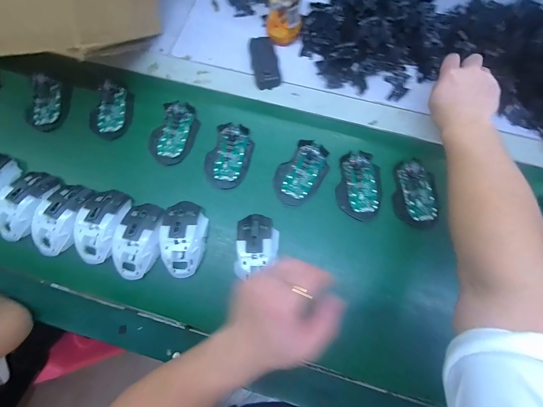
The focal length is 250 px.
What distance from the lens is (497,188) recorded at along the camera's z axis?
26.7cm

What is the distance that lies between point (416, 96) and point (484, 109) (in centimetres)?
14.0

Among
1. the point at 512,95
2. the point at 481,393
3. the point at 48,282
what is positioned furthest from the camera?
the point at 512,95

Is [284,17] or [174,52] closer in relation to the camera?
[284,17]

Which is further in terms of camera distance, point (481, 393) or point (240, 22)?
point (240, 22)

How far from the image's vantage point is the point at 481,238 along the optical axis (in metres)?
0.26

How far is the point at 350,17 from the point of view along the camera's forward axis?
0.47 m

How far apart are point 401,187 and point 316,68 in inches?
10.82

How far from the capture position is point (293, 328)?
0.830ft

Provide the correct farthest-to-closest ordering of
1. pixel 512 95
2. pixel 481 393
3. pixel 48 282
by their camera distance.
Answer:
1. pixel 512 95
2. pixel 48 282
3. pixel 481 393

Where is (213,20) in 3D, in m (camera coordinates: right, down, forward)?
(-0.120, -0.379, 0.516)

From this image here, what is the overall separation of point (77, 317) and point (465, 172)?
58.6 centimetres

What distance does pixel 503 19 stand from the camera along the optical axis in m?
0.45

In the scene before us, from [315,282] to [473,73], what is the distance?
36.5 centimetres

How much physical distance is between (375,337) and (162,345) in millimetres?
403

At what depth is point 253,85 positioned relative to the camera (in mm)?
477

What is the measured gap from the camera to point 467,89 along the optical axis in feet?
1.14

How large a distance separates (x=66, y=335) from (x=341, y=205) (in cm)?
70.7

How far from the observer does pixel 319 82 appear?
472 mm

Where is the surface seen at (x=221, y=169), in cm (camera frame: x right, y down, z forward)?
(-8.7, -5.9, 42.9)

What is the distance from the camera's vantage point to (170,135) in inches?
17.59

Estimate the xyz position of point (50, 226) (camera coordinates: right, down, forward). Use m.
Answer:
(-0.343, 0.036, 0.386)

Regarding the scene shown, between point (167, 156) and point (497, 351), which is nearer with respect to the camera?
point (497, 351)
